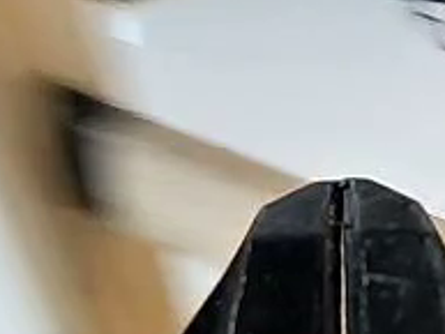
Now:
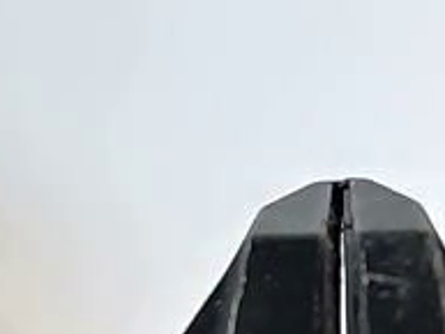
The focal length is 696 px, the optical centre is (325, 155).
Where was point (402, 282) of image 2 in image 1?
on the gripper
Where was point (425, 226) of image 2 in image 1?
on the gripper
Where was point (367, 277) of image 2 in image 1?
on the gripper
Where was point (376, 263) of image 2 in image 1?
on the gripper
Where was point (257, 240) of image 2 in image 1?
on the gripper
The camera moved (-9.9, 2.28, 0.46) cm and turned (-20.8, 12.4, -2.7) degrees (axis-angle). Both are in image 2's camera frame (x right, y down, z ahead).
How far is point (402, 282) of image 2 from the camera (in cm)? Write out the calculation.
In image 1: it moves with the camera, so can't triangulate
Depth ≈ 7.1 cm
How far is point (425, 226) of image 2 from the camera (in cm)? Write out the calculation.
In image 1: it moves with the camera, so can't triangulate
Depth ≈ 8.0 cm
